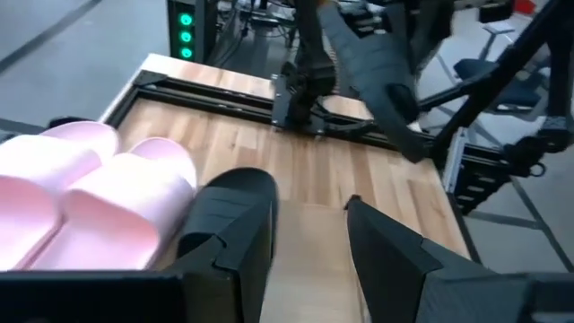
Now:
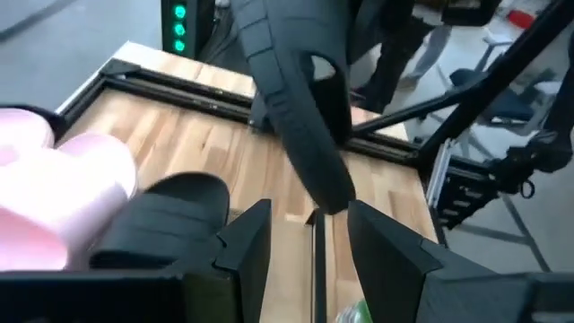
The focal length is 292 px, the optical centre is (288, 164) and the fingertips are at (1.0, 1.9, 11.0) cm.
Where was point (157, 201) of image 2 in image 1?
[218, 193]
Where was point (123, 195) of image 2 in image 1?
[190, 189]
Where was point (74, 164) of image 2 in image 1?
[148, 165]
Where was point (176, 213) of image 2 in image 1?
[238, 202]
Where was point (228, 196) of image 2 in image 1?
[274, 186]
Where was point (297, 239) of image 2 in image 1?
[336, 222]
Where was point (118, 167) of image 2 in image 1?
[181, 165]
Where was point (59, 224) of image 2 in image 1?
[150, 213]
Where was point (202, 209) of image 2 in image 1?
[258, 198]
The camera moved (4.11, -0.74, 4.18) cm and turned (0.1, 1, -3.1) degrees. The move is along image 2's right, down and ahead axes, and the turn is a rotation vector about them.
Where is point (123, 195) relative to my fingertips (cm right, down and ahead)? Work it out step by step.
In image 1: (190, 189)
Lens distortion: small
With the camera's turn undone = (190, 189) rotated by (-0.1, -1, 3.1) degrees = (183, 184)
Shift in x = 183 - 123 = 60 px
Pixels from centre = 183 - 288 = -105 px
Depth = (focal length * move right - pixels from centre * move ahead) / shift = (292 * 4.11 - (-105) * 4.18) / 60 = (1200.12 - (-438.9)) / 60 = 1639.02 / 60 = 27.3 cm
Right of the camera ≈ -15.7 cm
Down from the camera ≈ 2.9 cm
From the fingertips = (right, down, depth) - fingertips = (-15.7, 2.9, 27.3) - (1.0, 1.9, 11.0) = (-16.7, 1.0, 16.3) cm
If I closed now, would that point be between the fingertips? no
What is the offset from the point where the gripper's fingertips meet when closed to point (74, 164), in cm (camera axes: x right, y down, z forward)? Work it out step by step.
In image 1: (148, 165)
Lens distortion: small
With the camera's turn undone = (148, 165) rotated by (-0.1, -1, 3.1) degrees = (142, 158)
Shift in x = 142 - 74 = 68 px
Pixels from centre = 142 - 288 = -146 px
Depth = (focal length * move right - pixels from centre * move ahead) / shift = (292 * 4.11 - (-146) * 4.18) / 68 = (1200.12 - (-610.28)) / 68 = 1810.4 / 68 = 26.6 cm
Right of the camera ≈ -19.8 cm
Down from the camera ≈ 0.0 cm
From the fingertips = (right, down, depth) - fingertips = (-19.8, 0.0, 26.6) - (1.0, 1.9, 11.0) = (-20.8, -1.9, 15.6) cm
If I closed now, would that point be between the fingertips? no
